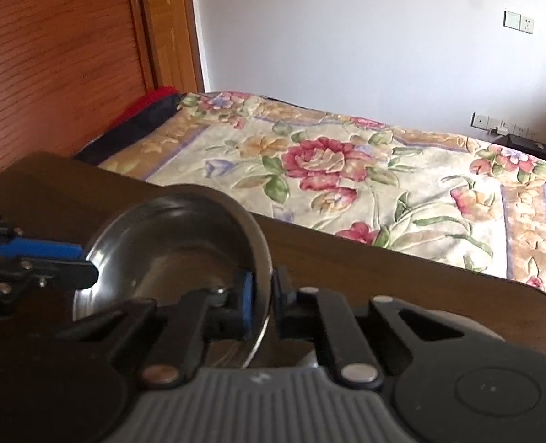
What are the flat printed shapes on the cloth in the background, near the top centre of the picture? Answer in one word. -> Flowers
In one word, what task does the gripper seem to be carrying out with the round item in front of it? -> Grasping
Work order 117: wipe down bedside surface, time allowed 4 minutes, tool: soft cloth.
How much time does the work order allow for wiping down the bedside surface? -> 4 minutes
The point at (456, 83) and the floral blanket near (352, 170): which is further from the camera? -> the point at (456, 83)
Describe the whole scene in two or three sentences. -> Black gripper parts reach in from the bottom and left edges over a dark brown surface, close to a round, greyish, rimmed object. Behind the surface is a cover printed with pink flowers and green leaves. A pale wall with white fittings and a reddish-brown wooden panel are in the background.
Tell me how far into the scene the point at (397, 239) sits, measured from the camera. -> 72 centimetres
